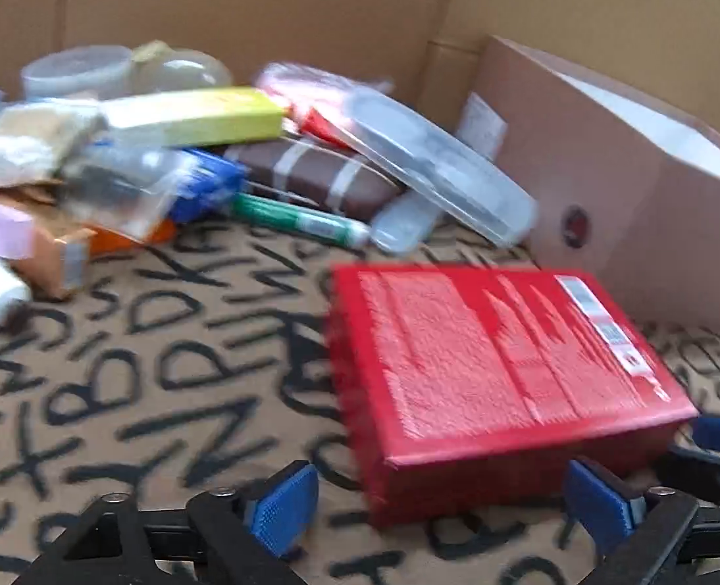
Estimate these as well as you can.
The brown cardboard box @ (655, 218) sits 23.7 cm from the camera.
Between the letter-patterned mat @ (96, 376) and pixel (432, 556), the one that lies farther from the camera is the letter-patterned mat @ (96, 376).
Of pixel (562, 36) and pixel (232, 441), the one in front from the camera's view is pixel (232, 441).
Seen from the camera, the red box @ (504, 376) lies at a depth of 16.8 cm.
The distance from the camera to pixel (176, 197) comes out to 24.9 cm.
The camera sees pixel (539, 240) at a depth of 32.4 cm.
The distance of pixel (274, 372) from the red box @ (504, 376) is about 9.9 cm.
The segment joining the letter-patterned mat @ (96, 376) and pixel (232, 441) has a length of 7.0 cm.
